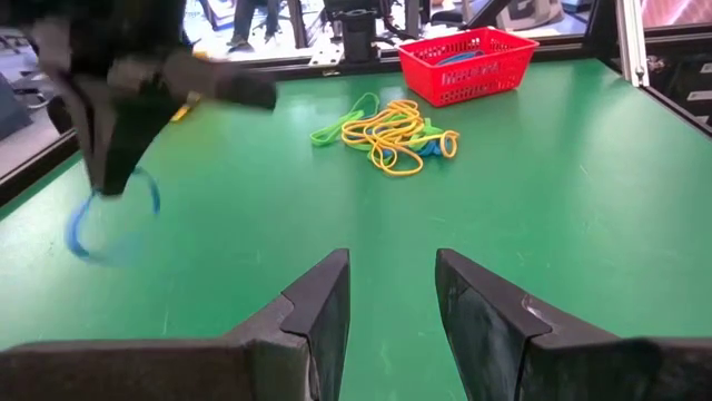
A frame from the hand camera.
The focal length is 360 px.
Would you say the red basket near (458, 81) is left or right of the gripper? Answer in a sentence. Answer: Aligning the TCP with the red basket near (458, 81) requires a shift to the right.
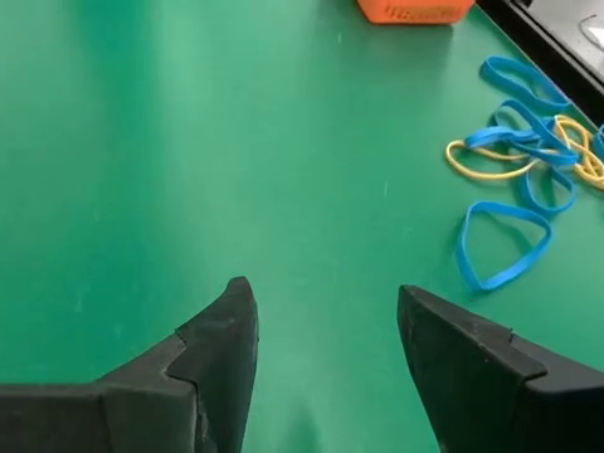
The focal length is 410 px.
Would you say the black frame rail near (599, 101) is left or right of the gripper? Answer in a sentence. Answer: Aligning the TCP with the black frame rail near (599, 101) requires a shift to the right.
